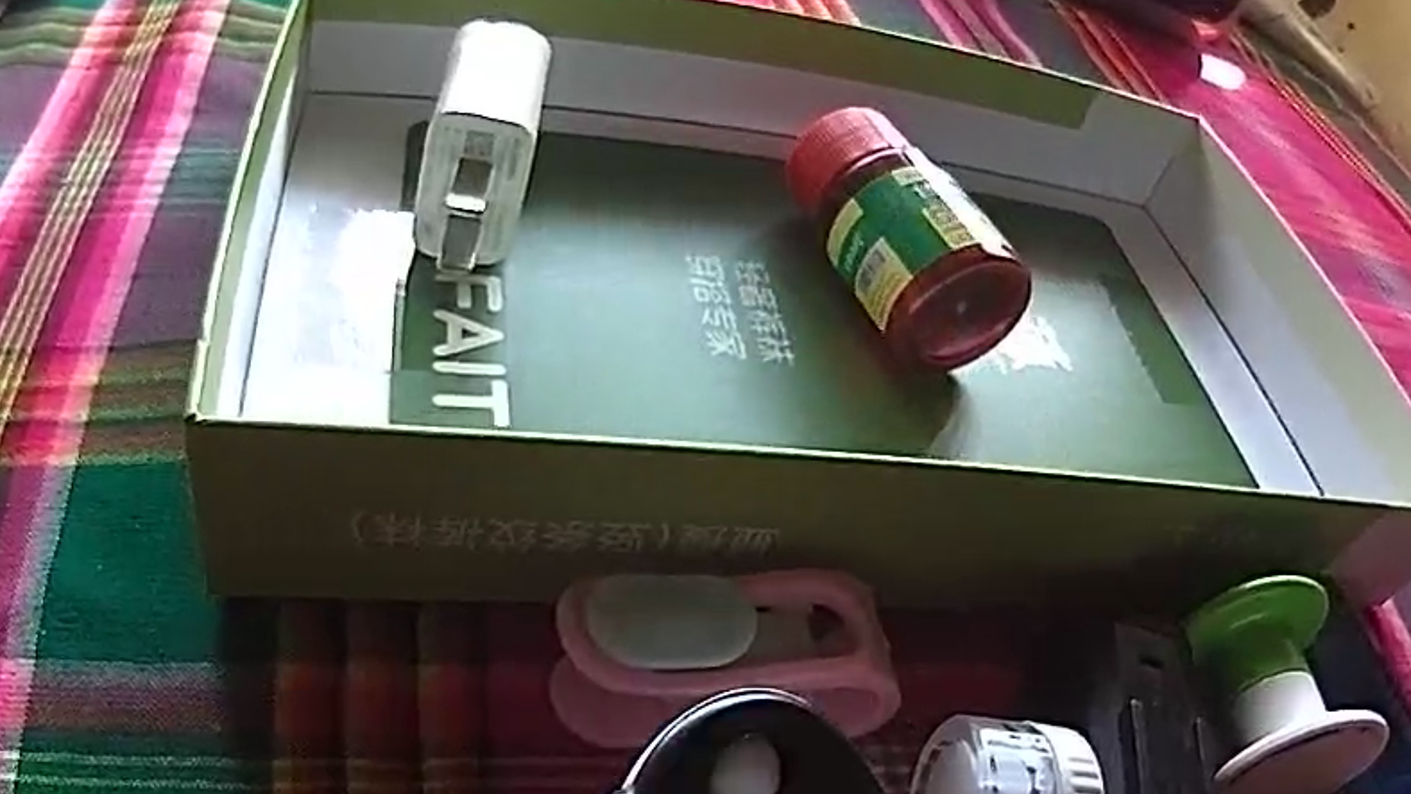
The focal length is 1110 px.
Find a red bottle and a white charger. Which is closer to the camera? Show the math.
Red bottle: pixel (901, 228), depth ≈ 21.2 cm
White charger: pixel (482, 128), depth ≈ 18.1 cm
Compare the depths: 18.1 < 21.2
Closer: white charger
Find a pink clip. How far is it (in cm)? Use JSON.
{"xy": [724, 638], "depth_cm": 14.5}
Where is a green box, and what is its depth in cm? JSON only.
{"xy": [794, 533], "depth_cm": 15.8}
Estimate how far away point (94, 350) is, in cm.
16.9
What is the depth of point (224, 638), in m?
0.147
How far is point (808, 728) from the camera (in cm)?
11.8
